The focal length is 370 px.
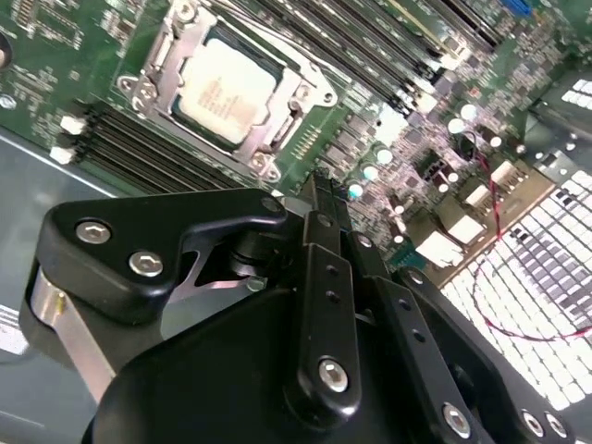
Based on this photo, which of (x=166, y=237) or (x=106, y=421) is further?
(x=166, y=237)

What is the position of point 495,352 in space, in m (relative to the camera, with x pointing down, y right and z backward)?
(0.034, 0.051, -0.093)

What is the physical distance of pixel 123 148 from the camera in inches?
8.36

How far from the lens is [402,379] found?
2.83 inches

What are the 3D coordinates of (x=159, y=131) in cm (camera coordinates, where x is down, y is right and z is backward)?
(-5.0, -7.7, -20.9)

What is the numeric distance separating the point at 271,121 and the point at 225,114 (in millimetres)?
25

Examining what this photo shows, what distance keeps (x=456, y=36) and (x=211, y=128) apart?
0.13 metres

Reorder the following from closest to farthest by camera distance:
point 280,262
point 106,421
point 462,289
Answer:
point 106,421, point 280,262, point 462,289

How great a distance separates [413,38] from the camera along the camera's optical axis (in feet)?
0.59

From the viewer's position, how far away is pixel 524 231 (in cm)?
18.9

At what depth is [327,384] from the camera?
0.06 m

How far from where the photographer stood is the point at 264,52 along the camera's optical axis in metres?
0.18

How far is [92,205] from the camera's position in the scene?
78 millimetres

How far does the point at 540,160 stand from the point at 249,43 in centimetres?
16.4

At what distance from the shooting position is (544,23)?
178 mm

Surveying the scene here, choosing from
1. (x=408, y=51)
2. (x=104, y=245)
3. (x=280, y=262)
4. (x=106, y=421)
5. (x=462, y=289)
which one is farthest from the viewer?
(x=462, y=289)

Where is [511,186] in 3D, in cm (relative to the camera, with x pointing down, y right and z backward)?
(-1.9, 12.4, -20.7)

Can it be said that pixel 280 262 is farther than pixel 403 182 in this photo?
No

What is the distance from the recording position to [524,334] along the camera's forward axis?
0.16 m

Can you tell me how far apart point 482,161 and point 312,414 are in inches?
7.00

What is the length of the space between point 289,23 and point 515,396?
17.5 cm

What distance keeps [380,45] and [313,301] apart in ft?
0.50

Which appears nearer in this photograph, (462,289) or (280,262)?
(280,262)
